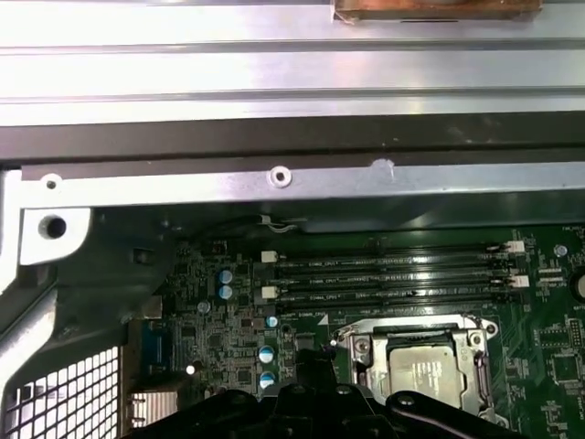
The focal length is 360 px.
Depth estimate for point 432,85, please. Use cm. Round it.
27
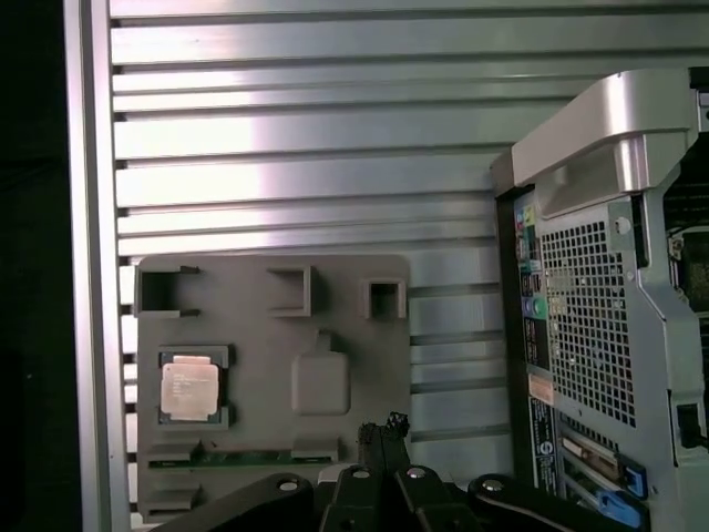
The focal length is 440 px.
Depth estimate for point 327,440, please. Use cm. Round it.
35
